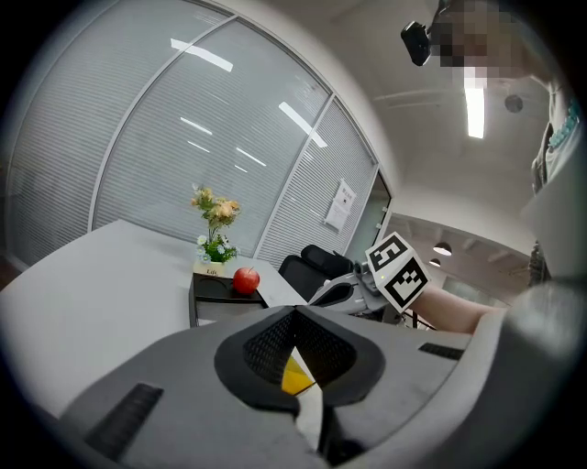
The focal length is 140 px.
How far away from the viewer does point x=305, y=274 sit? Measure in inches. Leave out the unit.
36.7
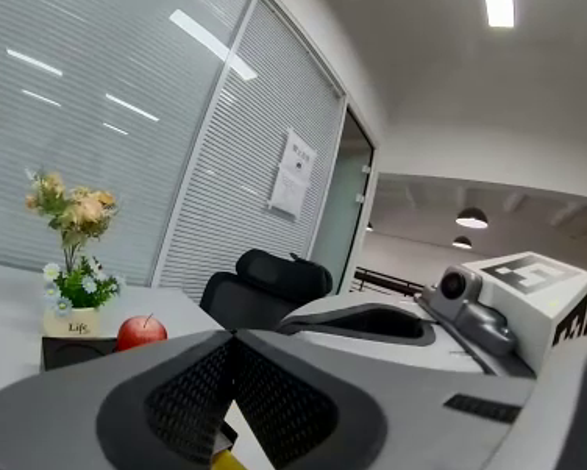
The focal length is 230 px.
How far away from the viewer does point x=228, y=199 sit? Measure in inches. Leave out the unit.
42.7
